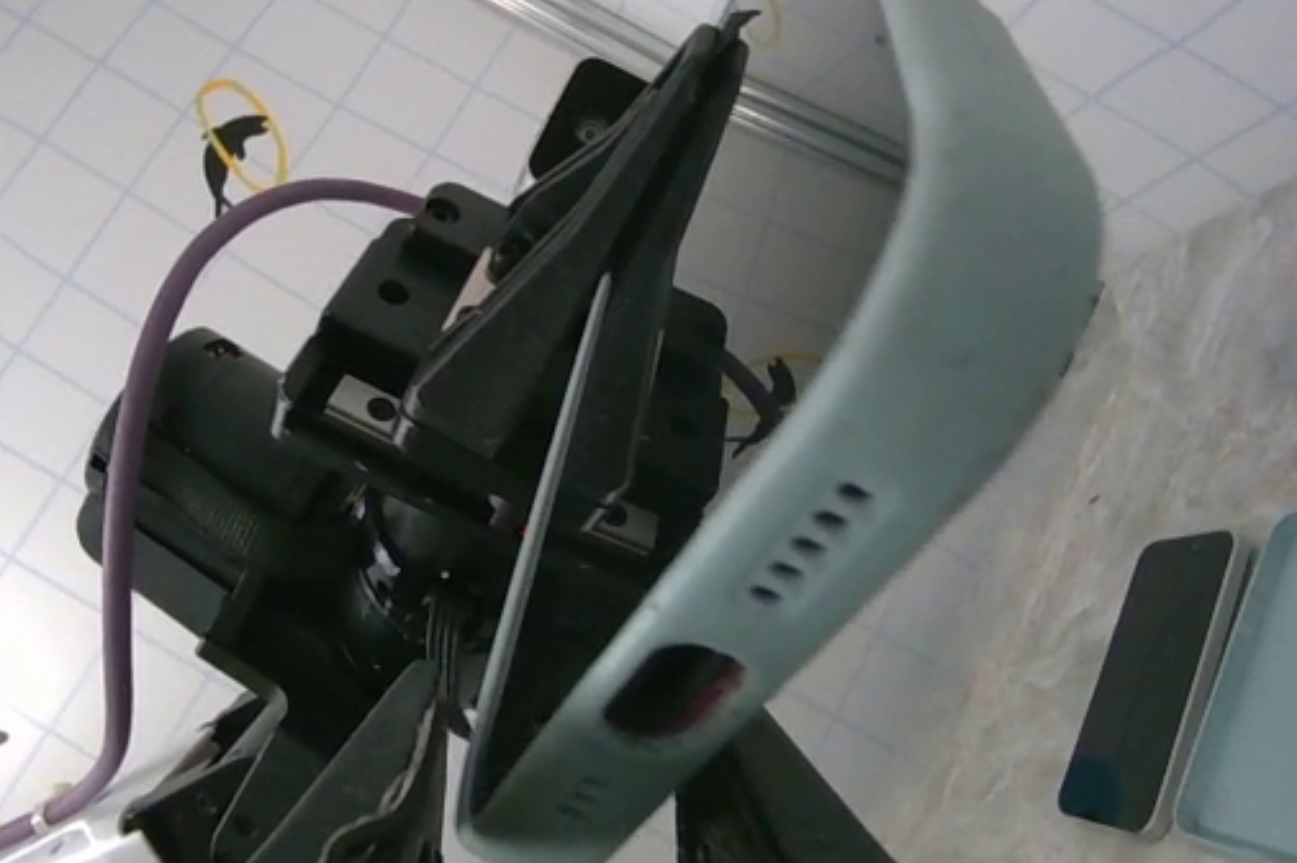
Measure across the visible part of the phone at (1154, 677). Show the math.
Physical span ≈ 14.5 cm
Endpoints: (1108, 825), (1200, 534)
Span in pixels = √((1200 - 1108)² + (825 - 534)²) = 305 px
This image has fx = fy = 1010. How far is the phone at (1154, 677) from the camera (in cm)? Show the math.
Depth = focal length × physical span / span in pixels = 1010 × 14.5 / 305 = 48.0 cm
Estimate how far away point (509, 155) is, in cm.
84.5
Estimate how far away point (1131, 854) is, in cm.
42.7
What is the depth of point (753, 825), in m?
0.064
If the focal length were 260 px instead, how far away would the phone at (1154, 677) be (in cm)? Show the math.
Depth = focal length × physical span / span in pixels = 260 × 14.5 / 305 = 12.4 cm
